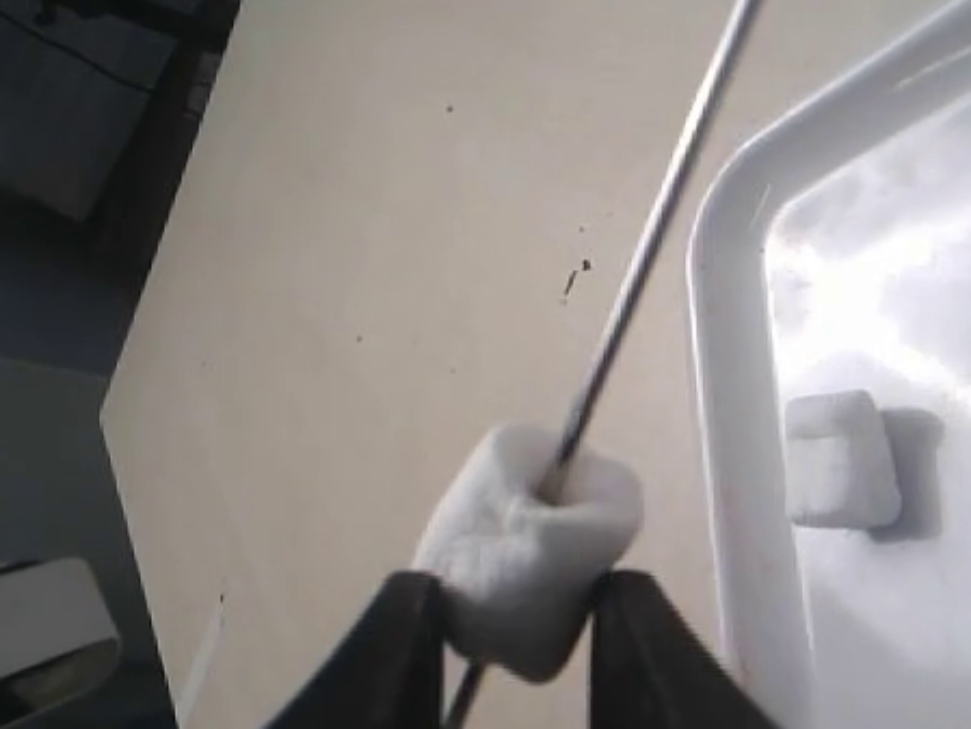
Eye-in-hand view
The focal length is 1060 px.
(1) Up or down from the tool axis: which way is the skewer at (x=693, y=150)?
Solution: up
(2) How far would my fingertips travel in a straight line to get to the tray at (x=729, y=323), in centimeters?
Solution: ~14.8 cm
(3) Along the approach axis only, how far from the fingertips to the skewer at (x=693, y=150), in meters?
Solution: ~0.183 m
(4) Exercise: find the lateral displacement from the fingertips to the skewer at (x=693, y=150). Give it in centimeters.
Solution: 4.7 cm right
